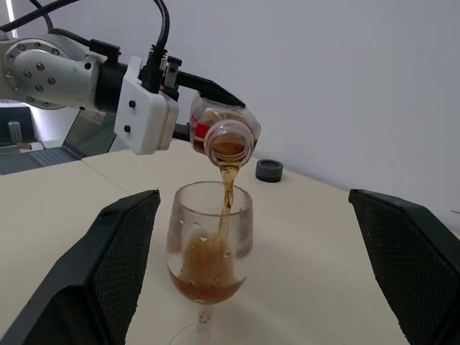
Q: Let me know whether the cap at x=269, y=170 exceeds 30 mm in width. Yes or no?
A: yes
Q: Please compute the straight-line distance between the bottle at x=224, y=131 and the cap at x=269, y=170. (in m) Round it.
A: 0.43 m
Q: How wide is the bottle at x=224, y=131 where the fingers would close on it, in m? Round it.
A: 0.05 m
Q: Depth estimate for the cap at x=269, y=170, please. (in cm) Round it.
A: 62 cm
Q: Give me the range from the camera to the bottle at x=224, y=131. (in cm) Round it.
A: 20 cm
